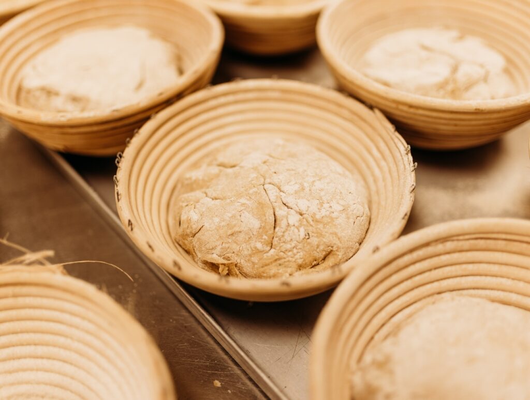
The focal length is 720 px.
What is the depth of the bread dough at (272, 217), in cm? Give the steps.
Endpoints: (173, 212), (370, 212)
True span ~ 16.4 cm
Span in the image = 370 - 173 = 197 px
Depth = focal length * true span / span in the image = 720 * 16.4 / 197 = 59.9 cm
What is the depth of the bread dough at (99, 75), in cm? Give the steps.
Endpoints: (20, 79), (181, 69)
True span ~ 16.0 cm
Span in the image = sqrt((181 - 20)**2 + (79 - 69)**2) = 161 px
Depth = focal length * true span / span in the image = 720 * 16.0 / 161 = 71.6 cm
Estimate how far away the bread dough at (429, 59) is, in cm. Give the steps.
Endpoints: (362, 57), (506, 68)
True span ~ 13.8 cm
Span in the image = sqrt((506 - 362)**2 + (68 - 57)**2) = 144 px
Depth = focal length * true span / span in the image = 720 * 13.8 / 144 = 69.0 cm
